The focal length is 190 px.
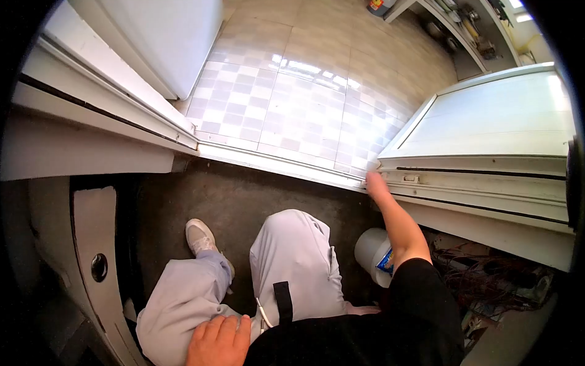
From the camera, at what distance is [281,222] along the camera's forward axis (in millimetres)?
405

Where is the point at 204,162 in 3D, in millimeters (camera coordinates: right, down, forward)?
(-306, -71, 612)

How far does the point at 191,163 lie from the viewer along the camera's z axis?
1.975 ft

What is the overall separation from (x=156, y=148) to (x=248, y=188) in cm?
34.9

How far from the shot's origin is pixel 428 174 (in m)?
0.49

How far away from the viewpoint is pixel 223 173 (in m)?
0.63

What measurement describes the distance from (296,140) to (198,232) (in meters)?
0.48

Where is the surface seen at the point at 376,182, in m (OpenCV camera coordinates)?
(0.287, -0.002, 0.605)

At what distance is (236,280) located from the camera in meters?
0.70

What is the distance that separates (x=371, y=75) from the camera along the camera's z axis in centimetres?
75.7

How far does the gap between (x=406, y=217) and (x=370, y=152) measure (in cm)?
41.9

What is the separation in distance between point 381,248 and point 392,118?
1.955 ft

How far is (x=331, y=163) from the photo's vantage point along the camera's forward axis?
28.45 inches

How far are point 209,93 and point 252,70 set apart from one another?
18.7cm

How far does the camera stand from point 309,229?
0.40m

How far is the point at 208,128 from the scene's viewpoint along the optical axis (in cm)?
61.8

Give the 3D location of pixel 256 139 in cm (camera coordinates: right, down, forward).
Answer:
(-12.6, -15.3, 66.0)
